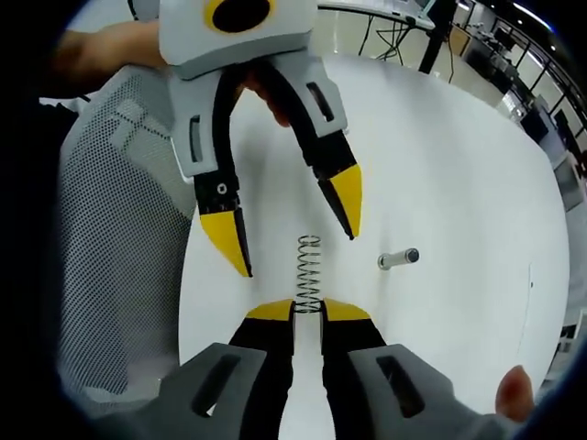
Operator: In this picture, how far from the camera is the spring near column 308, row 270 (cm)? Format: JSON
Robot: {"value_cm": 17.9}
Operator: Let me know the depth of the spot at column 333, row 187. Measure in cm. Format: JSON
Robot: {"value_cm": 10.8}
Operator: What depth would a depth sensor at the camera report for the spot at column 379, row 99 (cm)? Format: JSON
Robot: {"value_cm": 25.8}
Operator: What is the distance between the camera and the spot at column 364, row 85 (cm)? Format: JSON
Robot: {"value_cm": 27.1}
Operator: quick q: the spot at column 217, row 187 farther from cam than the spot at column 324, row 295? Format: JSON
Robot: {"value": false}
Operator: What's the depth of the spot at column 216, row 251 in this frame (cm)? Format: JSON
Robot: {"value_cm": 18.9}
Operator: Depth to the spot at column 379, row 267, please. Measure in cm. Format: JSON
Robot: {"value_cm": 17.8}
